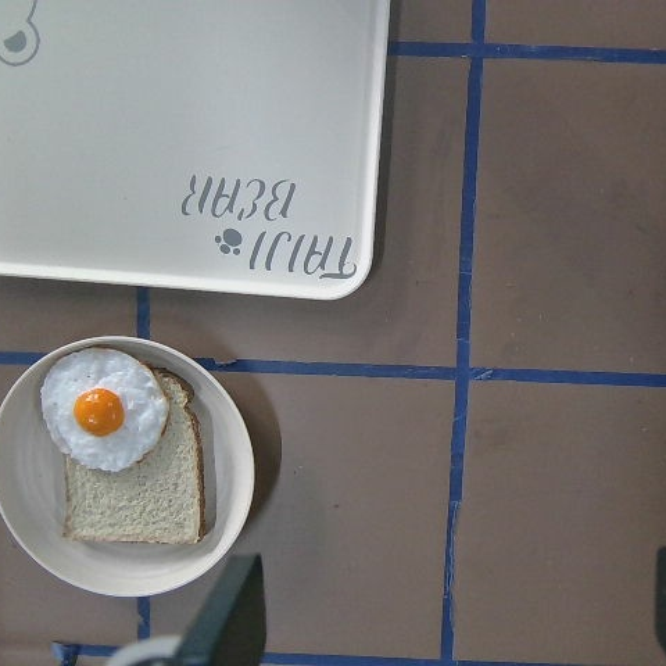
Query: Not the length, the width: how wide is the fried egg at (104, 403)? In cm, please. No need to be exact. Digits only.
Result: 9
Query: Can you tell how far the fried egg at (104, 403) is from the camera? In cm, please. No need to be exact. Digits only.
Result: 46
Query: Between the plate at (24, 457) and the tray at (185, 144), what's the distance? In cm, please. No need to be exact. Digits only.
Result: 27
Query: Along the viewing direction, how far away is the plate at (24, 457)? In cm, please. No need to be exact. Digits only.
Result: 49
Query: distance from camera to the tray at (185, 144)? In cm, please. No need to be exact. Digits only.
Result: 47
